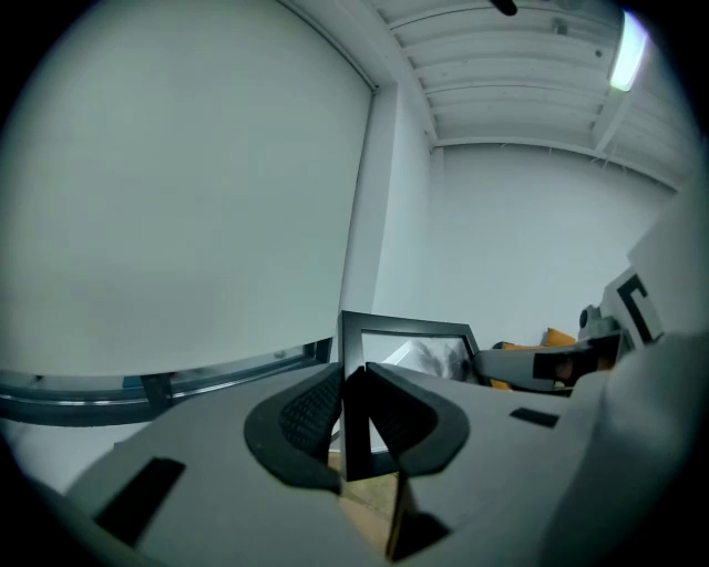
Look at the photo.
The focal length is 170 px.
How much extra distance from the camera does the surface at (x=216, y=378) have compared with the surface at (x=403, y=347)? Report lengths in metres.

0.498 m

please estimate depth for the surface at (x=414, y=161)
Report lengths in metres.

1.123 m

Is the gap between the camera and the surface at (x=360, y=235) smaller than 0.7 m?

no

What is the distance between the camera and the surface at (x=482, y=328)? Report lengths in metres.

1.322 m

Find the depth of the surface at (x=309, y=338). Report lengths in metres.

0.794 m

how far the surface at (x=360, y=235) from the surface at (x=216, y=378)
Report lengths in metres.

1.077 m

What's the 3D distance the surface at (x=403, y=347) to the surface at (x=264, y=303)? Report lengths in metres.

0.592 m

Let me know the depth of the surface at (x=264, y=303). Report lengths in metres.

0.583 m

